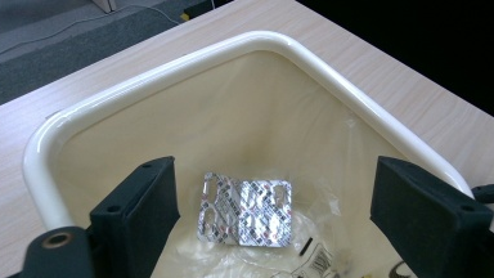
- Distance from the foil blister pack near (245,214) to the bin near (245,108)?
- 92 millimetres
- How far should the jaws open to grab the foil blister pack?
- 77 millimetres
